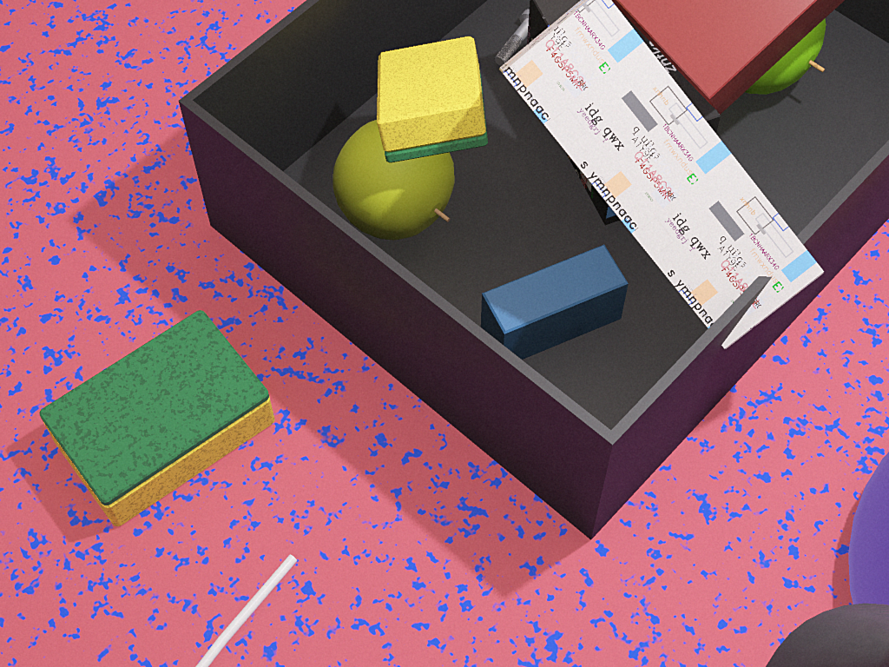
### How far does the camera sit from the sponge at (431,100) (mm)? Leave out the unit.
786

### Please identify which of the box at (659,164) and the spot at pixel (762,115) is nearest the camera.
box at (659,164)

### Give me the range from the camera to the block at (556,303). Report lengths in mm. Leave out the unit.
805

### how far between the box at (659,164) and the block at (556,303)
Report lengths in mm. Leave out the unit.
120

